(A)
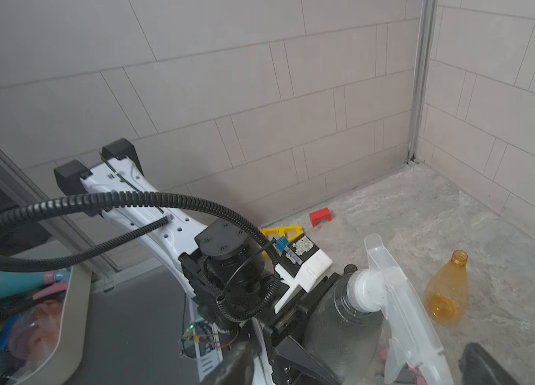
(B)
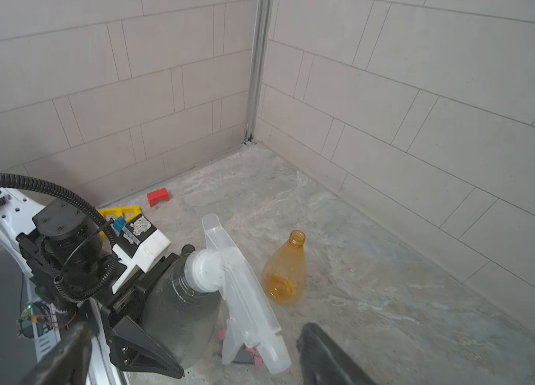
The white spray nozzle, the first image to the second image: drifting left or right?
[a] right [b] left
b
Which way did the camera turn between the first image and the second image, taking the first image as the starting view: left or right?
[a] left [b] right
b
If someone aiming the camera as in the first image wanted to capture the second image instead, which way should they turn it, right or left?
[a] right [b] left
a
